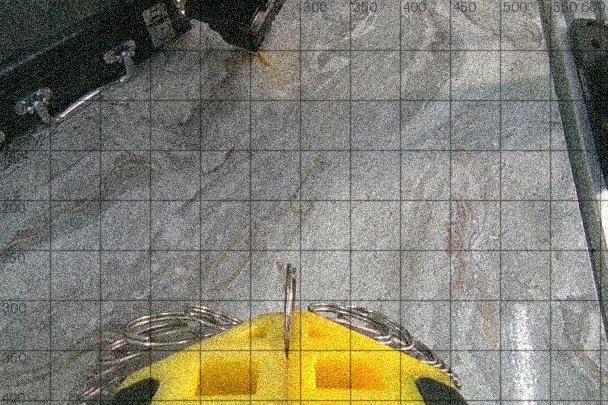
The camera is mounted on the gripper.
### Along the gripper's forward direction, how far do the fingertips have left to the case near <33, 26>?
0.343 meters

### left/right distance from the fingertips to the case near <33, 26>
0.239 meters left

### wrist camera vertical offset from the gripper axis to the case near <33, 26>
0.040 meters up

